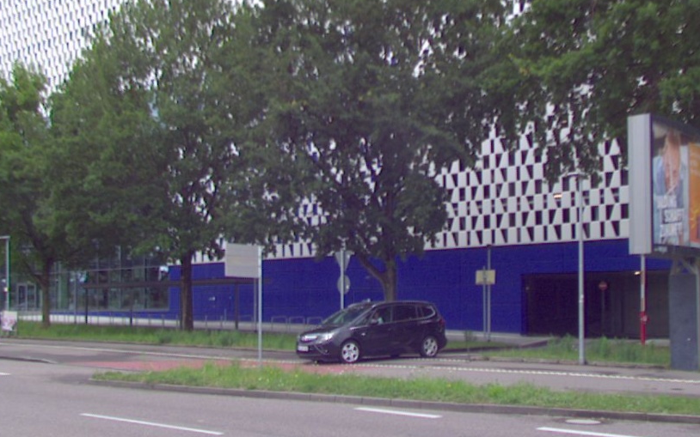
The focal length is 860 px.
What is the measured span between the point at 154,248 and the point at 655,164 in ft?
79.0

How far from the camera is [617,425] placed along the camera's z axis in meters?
11.5

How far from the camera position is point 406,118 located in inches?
1114

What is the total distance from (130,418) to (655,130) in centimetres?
1225

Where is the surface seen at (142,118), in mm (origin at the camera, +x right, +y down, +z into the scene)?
(-8648, -4018, 35825)

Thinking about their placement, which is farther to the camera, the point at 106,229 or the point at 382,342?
the point at 106,229

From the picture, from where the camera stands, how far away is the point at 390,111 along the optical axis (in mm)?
28638

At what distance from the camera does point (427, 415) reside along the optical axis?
12510mm

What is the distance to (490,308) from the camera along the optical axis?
144ft

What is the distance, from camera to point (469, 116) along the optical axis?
28189 mm

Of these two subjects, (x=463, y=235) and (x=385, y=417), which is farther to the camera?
(x=463, y=235)

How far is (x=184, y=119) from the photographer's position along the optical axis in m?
34.8

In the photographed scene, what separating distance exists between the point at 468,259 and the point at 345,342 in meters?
23.2

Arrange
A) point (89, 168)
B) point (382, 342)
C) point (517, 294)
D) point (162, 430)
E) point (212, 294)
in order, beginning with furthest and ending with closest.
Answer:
1. point (212, 294)
2. point (517, 294)
3. point (89, 168)
4. point (382, 342)
5. point (162, 430)

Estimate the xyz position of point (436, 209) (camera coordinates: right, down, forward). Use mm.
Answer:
(3208, -297, 32168)

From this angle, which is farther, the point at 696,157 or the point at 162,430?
the point at 696,157

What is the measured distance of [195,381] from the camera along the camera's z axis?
53.8 feet

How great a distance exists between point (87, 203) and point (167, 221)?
541cm

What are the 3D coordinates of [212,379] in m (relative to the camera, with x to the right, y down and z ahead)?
(-2.80, 3.18, 17.19)

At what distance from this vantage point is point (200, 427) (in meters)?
10.8

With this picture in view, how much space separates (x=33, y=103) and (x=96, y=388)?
31.9 meters

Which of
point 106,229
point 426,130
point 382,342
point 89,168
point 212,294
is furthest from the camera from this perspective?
point 212,294

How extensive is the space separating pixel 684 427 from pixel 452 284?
33825mm
